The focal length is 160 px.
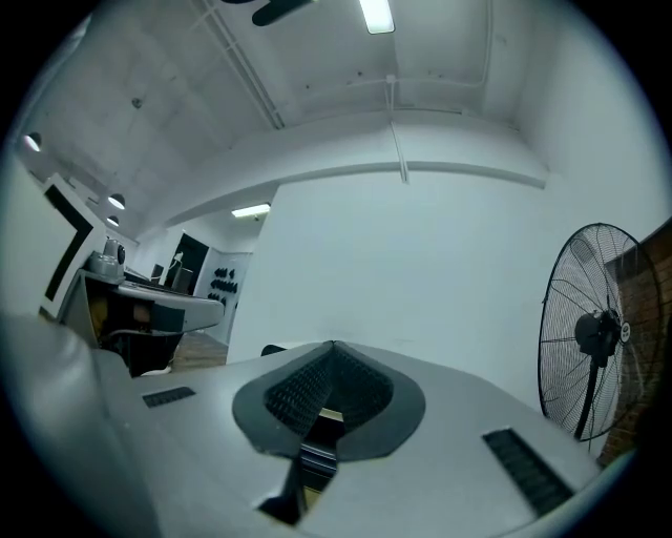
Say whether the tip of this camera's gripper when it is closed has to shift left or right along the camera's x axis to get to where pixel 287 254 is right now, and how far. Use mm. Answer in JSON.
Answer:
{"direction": "left", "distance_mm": 292}

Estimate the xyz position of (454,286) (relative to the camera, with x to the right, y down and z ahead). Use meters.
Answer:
(0.545, 0.092, 0.629)

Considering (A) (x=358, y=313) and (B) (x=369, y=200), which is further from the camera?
(B) (x=369, y=200)

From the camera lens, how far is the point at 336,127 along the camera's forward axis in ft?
4.409

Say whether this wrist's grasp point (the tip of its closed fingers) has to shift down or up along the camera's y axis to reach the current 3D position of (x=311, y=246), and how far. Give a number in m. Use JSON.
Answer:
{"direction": "up", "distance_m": 0.170}

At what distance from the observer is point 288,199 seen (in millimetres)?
1156

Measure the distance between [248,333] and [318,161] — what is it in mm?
1366

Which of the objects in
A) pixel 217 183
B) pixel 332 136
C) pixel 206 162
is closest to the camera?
pixel 332 136

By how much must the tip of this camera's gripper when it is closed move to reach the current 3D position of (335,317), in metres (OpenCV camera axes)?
(0.006, 0.193, 0.628)

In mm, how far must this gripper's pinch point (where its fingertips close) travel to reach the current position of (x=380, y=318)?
634

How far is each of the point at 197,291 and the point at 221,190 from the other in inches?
145.47

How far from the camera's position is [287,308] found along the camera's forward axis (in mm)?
821

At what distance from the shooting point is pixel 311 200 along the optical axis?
1074 millimetres

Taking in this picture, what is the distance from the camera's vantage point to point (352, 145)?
3.740 feet

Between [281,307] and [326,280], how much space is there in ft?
0.953

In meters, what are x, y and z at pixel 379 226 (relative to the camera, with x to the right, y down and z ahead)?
(0.243, -0.221, 0.846)

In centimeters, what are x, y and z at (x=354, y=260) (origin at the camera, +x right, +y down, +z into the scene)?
(9.7, -3.2, 81.6)

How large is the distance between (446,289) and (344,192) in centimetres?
83.8

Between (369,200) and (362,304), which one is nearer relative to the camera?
(362,304)

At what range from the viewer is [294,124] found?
165.8cm

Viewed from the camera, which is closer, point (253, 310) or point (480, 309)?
point (480, 309)

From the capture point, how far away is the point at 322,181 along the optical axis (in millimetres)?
1121

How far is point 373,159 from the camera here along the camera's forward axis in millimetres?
1005

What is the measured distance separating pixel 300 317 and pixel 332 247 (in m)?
0.415

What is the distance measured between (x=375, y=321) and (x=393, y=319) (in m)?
0.079

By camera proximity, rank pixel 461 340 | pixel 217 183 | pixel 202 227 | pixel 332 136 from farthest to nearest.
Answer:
pixel 202 227, pixel 217 183, pixel 332 136, pixel 461 340

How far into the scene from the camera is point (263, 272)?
37.77 inches
